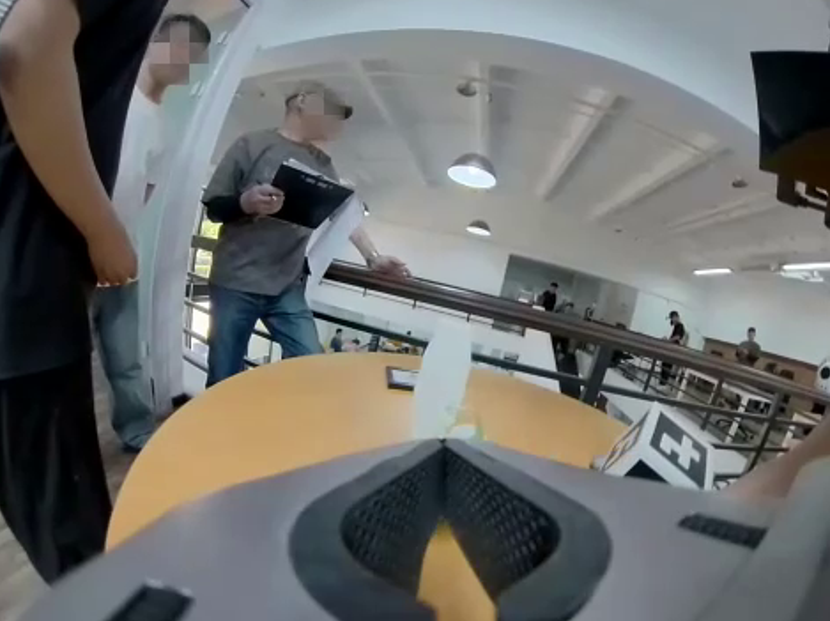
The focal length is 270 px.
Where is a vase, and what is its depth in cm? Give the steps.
Pixel: (445, 379)
Opposite edges: (419, 374), (465, 384)
Span in pixels = sqrt((465 - 419)^2 + (384 - 374)^2) = 47 px
Physical span: about 4.7 cm
Depth = focal length * physical span / span in pixels = 270 * 4.7 / 47 = 27.0 cm
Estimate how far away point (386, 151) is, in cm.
312.5
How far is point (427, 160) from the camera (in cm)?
323.2
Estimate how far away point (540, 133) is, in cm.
234.7
